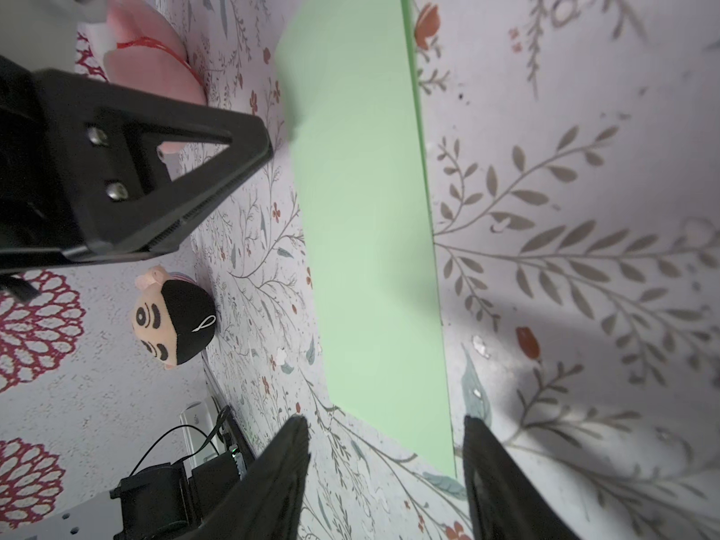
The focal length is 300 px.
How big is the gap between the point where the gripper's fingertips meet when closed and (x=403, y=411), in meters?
0.054

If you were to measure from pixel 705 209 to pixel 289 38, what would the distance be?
20.0cm

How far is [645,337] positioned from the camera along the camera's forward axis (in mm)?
65

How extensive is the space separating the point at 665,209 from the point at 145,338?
21.15 inches

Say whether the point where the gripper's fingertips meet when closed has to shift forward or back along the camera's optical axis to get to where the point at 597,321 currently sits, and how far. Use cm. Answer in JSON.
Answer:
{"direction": "back", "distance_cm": 2.3}

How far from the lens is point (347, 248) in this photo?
0.531ft

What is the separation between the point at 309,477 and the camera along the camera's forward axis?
0.266 meters

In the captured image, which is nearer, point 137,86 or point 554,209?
point 554,209

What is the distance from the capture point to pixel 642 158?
0.197 ft

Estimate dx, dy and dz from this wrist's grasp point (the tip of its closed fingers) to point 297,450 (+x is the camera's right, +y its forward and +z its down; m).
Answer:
(-0.025, -0.006, 0.000)

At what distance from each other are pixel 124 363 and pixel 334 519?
0.576 m

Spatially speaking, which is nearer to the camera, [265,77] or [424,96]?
[424,96]

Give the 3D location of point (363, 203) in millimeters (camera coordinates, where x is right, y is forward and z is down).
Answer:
(2, 144, -30)

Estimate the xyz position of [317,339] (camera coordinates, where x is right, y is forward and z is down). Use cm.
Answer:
(-2.7, 20.8, 4.4)

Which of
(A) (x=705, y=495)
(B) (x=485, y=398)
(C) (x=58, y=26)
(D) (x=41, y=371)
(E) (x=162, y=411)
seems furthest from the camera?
(E) (x=162, y=411)

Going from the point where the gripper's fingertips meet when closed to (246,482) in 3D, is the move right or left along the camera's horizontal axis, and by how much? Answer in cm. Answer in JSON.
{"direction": "left", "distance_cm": 3.2}

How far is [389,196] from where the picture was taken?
5.06 inches

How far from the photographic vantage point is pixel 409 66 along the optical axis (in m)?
0.108

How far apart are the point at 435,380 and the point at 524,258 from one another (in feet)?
0.204

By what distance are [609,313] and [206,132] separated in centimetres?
16.8

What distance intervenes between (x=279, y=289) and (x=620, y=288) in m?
0.227

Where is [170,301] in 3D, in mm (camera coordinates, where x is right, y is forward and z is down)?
(-259, 443, 40)

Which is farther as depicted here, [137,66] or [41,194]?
[137,66]

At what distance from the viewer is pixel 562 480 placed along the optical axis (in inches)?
3.42

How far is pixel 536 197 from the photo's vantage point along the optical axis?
3.13 inches

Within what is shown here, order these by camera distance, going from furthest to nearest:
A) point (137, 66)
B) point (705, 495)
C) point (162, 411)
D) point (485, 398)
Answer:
point (162, 411), point (137, 66), point (485, 398), point (705, 495)

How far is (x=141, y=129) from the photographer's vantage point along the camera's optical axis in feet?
0.476
